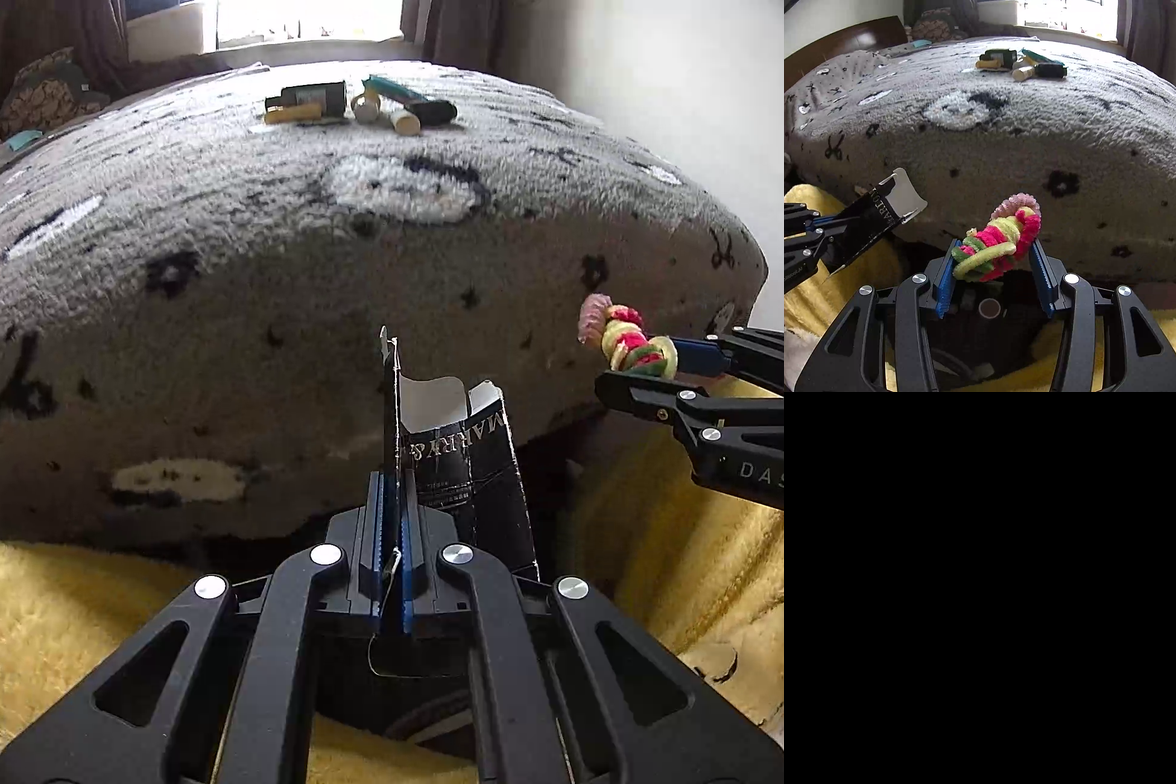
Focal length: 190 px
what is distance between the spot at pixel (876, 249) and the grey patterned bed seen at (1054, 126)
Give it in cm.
39.8
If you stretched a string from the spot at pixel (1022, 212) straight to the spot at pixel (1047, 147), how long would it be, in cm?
6.7
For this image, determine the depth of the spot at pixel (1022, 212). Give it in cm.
12.0
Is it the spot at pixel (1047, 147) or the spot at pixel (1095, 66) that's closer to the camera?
spot at pixel (1047, 147)
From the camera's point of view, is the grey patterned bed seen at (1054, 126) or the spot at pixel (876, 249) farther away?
spot at pixel (876, 249)
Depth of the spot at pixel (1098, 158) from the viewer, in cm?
13.3
